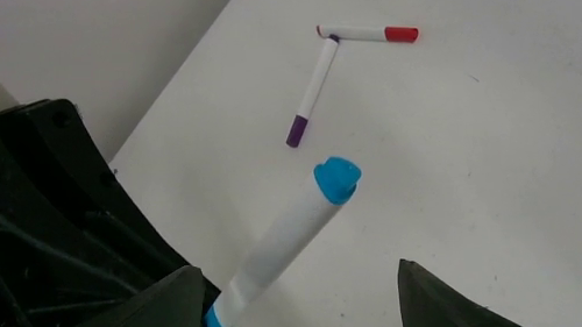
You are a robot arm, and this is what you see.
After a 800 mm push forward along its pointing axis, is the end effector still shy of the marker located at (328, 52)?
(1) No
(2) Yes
(1) No
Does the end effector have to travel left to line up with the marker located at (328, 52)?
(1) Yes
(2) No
(2) No
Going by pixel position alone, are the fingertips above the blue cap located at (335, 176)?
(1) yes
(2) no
(2) no
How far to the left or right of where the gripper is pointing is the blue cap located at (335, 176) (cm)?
right by 1.0 cm
